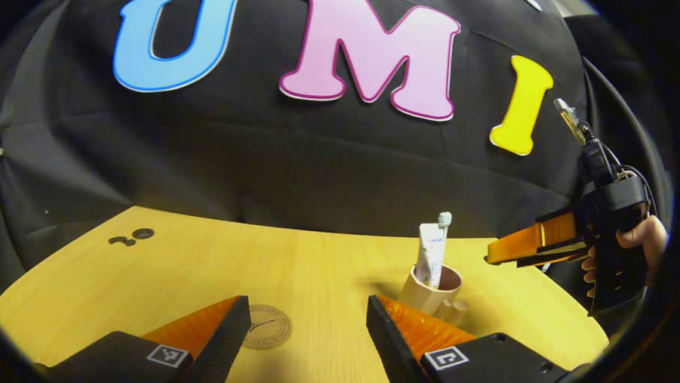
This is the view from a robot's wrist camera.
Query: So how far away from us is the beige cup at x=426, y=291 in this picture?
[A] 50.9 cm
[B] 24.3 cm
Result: B
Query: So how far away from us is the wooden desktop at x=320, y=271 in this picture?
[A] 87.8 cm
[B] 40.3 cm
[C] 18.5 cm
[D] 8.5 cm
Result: B
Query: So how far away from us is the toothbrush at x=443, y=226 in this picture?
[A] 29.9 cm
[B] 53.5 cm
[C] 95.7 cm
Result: A
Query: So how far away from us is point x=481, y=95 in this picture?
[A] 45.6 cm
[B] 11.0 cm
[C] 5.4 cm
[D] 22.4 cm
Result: A
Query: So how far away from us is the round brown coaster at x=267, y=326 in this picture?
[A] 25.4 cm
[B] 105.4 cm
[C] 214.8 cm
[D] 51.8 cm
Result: A
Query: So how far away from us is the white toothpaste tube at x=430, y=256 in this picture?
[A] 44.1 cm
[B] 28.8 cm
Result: B
